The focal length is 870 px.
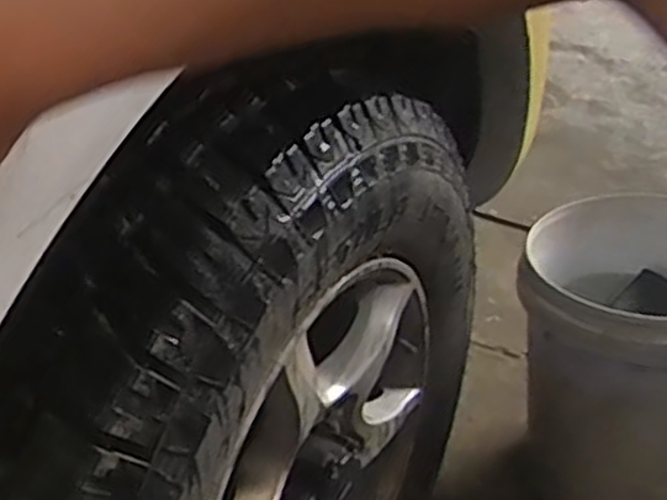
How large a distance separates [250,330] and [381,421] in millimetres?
386

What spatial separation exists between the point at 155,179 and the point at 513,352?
1.090 metres

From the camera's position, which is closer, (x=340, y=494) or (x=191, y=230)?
(x=191, y=230)

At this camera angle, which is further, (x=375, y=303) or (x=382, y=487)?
(x=382, y=487)

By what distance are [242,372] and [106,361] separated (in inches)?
3.53

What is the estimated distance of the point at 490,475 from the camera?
4.317ft

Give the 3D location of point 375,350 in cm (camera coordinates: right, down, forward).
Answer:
(4.0, 9.6, 83.5)

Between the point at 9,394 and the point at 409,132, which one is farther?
the point at 409,132

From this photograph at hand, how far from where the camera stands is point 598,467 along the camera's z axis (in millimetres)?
1080

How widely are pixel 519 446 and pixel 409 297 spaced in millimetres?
578

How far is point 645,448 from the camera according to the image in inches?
41.07

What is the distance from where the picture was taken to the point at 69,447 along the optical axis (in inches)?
19.25

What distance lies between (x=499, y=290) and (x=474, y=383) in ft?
0.711

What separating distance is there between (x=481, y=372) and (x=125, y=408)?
43.24 inches

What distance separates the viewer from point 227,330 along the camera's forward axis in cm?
54.0

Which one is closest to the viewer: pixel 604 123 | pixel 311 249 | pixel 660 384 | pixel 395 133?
pixel 311 249

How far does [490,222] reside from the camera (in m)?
1.832

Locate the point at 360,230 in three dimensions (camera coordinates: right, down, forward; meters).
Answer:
(0.021, -0.014, 0.663)

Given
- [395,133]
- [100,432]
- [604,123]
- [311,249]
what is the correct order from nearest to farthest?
[100,432] → [311,249] → [395,133] → [604,123]

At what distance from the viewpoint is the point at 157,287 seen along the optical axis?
0.517 metres

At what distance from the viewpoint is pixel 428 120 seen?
0.785 metres

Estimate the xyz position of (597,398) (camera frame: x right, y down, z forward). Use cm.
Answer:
(31.2, 17.6, 102.0)

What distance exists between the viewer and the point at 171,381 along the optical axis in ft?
1.682
